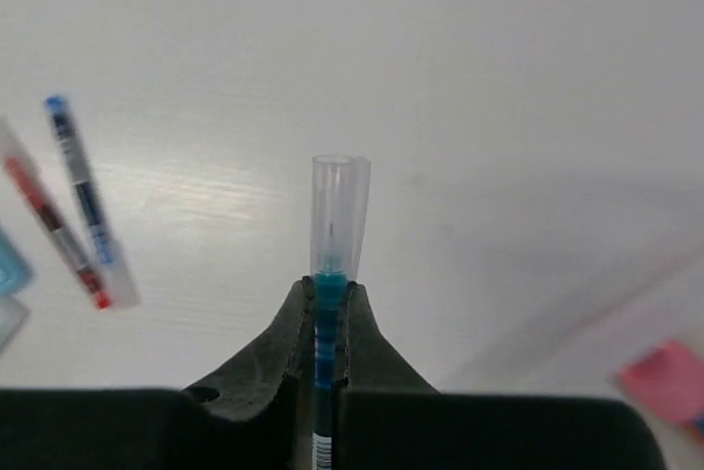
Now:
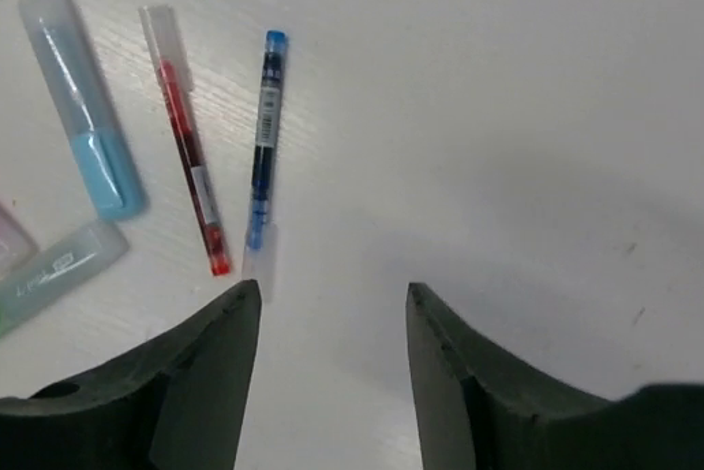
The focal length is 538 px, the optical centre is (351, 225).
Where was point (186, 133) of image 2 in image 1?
[41, 206]
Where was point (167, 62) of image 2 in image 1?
[11, 159]
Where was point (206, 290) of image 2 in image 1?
[98, 324]
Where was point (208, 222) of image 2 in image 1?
[79, 268]
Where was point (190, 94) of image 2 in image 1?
[37, 177]
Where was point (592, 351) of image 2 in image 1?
[418, 273]
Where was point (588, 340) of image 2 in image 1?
[411, 265]
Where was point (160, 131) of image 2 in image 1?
[23, 213]
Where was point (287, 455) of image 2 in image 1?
hidden
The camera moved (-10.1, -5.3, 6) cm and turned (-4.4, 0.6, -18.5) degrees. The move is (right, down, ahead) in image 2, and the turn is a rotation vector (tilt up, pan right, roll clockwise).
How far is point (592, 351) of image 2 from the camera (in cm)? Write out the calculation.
Match in image 1: (418, 273)
Lens distortion: small
Corrected for the turn = (418, 273) rotated by (4.4, -0.6, 18.5) degrees = (400, 250)
Parallax in x = 400 - 592 = -192 px
Pixels from centre = 400 - 351 = 49 px
Depth = (focal length * move right - pixels from centre * move ahead) / parallax = (538 * (-10.1) - 49 * 6) / (-192) = (-5433.8 - 294) / (-192) = -5727.8 / (-192) = 29.8 cm
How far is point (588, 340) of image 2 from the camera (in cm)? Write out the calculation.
Match in image 1: (411, 265)
Lens distortion: small
Corrected for the turn = (411, 265) rotated by (4.4, -0.6, 18.5) degrees = (396, 240)
Parallax in x = 396 - 588 = -192 px
Pixels from centre = 396 - 351 = 45 px
Depth = (focal length * move right - pixels from centre * move ahead) / parallax = (538 * (-10.1) - 45 * 6) / (-192) = (-5433.8 - 270) / (-192) = -5703.8 / (-192) = 29.7 cm
